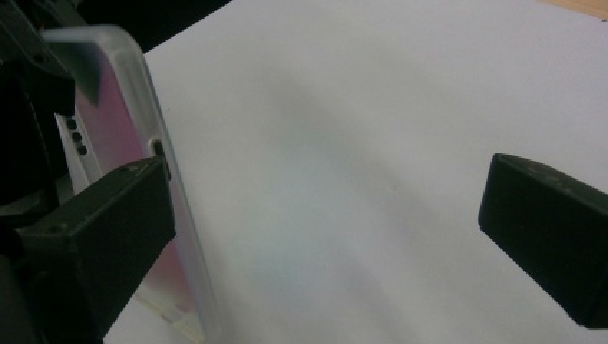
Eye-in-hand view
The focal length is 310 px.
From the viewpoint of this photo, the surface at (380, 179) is 25 centimetres away.
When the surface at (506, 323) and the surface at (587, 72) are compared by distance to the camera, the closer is the surface at (506, 323).
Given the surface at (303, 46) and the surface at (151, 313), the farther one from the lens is the surface at (303, 46).
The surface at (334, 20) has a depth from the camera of 38 centimetres.
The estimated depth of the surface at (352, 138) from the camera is 28 centimetres.
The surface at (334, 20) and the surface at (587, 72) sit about 25 centimetres from each other.
